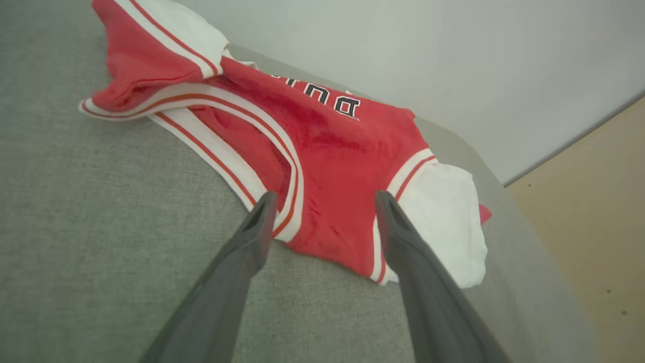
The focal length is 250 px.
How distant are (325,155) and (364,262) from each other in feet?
0.305

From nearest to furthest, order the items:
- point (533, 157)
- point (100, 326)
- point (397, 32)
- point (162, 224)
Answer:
point (100, 326), point (162, 224), point (397, 32), point (533, 157)

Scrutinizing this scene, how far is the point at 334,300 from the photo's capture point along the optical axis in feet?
0.513

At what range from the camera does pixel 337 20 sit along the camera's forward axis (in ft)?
1.466

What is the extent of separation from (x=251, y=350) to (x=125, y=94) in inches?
5.60

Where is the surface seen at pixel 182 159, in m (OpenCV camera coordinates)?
(-0.091, -0.022, 0.155)

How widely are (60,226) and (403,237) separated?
5.82 inches

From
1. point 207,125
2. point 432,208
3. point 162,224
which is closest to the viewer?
point 162,224

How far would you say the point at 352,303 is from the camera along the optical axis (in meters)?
0.162

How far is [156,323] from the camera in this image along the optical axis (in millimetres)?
105

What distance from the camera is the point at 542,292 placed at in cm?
32.8

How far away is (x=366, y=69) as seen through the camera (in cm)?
54.0

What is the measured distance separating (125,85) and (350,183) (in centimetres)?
15.4

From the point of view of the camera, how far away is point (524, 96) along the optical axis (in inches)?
29.23

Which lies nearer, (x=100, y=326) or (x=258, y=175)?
(x=100, y=326)

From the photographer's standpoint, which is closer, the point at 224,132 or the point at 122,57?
the point at 122,57

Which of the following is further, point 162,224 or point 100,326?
point 162,224

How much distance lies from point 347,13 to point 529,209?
4.121 feet

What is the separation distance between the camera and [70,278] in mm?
97

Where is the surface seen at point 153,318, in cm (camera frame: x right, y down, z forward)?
(-7.6, 5.6, 10.5)

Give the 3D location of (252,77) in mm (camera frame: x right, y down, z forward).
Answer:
(-50, -81, 170)

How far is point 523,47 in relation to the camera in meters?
0.597

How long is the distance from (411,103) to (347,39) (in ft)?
0.854
